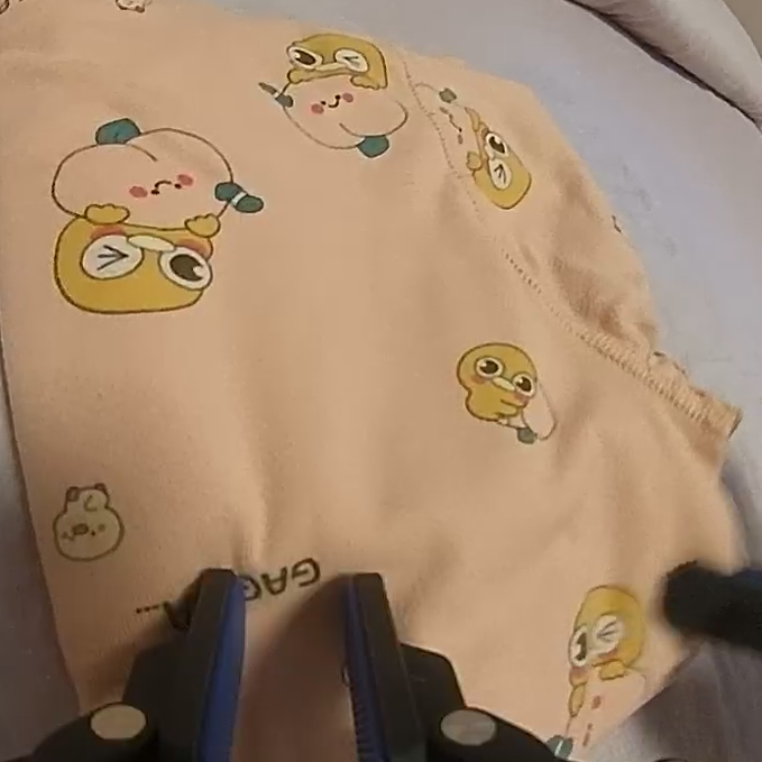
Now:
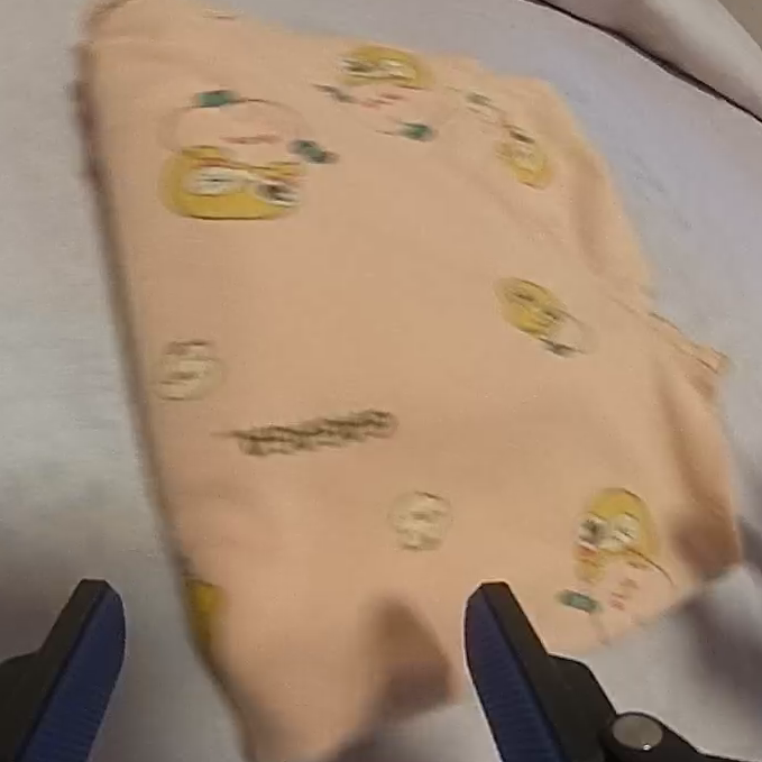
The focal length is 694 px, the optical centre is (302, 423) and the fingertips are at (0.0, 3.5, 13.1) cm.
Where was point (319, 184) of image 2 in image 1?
[241, 239]
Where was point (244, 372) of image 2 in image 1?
[144, 517]
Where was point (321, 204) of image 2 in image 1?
[246, 260]
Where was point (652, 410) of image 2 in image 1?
[642, 482]
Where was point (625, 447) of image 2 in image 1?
[610, 533]
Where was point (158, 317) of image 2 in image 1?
[43, 438]
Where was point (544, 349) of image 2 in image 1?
[512, 437]
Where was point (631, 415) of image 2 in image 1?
[618, 493]
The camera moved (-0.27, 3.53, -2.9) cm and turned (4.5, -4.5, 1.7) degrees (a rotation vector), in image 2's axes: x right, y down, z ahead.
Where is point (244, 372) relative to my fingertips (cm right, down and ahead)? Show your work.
Same point in image 1: (144, 517)
Lens distortion: small
With the camera's turn undone = (144, 517) rotated by (-4.5, 4.5, -1.7) degrees = (202, 575)
Disparity in y = 575 - 372 = 203 px
Pixels from centre = 575 - 423 = 152 px
Depth = (focal length × move down - pixels from centre × move ahead) / disparity = (694 × 3.53 - 152 × (-2.9)) / 203 = (2449.82 - (-440.8)) / 203 = 2890.62 / 203 = 14.2 cm
Right of the camera = (x - centre x) × depth / focal length = (244 - 302) × 14.2 / 694 = -1.2 cm
Down from the camera = (y - centre y) × depth / focal length = (372 - 423) × 14.2 / 694 = -1.0 cm
Offset = (right, down, depth) - fingertips = (-1.2, -1.0, 14.2) - (0.0, 3.5, 13.1) = (-1.2, -4.5, 1.1) cm
Between the fingers? no
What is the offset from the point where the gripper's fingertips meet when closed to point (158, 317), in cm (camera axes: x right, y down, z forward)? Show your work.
Same point in image 1: (43, 438)
Lens distortion: small
With the camera's turn undone = (43, 438) rotated by (-4.5, 4.5, -1.7) degrees = (104, 498)
Disparity in y = 498 - 317 = 181 px
Pixels from centre = 498 - 423 = 75 px
Depth = (focal length × move down - pixels from centre × move ahead) / disparity = (694 × 3.53 - 75 × (-2.9)) / 181 = (2449.82 - (-217.5)) / 181 = 2667.32 / 181 = 14.7 cm
Right of the camera = (x - centre x) × depth / focal length = (158 - 302) × 14.7 / 694 = -3.1 cm
Down from the camera = (y - centre y) × depth / focal length = (317 - 423) × 14.7 / 694 = -2.2 cm
Offset = (right, down, depth) - fingertips = (-3.1, -2.2, 14.7) - (0.0, 3.5, 13.1) = (-3.1, -5.7, 1.6) cm
Between the fingers? no
